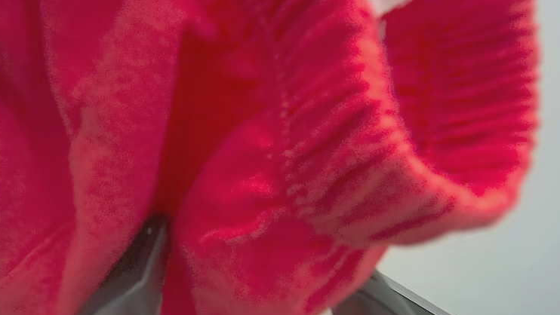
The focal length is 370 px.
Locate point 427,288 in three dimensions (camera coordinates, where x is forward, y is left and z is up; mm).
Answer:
(718, -279, -250)

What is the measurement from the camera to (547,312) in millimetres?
630

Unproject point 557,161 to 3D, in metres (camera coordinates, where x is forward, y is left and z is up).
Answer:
(0.564, -0.386, -0.008)

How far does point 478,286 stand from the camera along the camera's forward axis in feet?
2.20

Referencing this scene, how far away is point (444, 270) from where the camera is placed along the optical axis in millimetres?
690

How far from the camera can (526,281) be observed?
24.85 inches

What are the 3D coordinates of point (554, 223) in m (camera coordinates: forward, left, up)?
(0.589, -0.406, -0.100)

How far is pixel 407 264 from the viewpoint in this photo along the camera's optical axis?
2.360 feet

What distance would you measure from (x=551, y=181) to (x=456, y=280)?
227mm

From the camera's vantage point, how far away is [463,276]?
67.8 centimetres

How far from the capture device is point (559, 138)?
0.56 metres

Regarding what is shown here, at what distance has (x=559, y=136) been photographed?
1.820 feet

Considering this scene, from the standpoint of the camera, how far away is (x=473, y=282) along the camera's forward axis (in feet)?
2.20
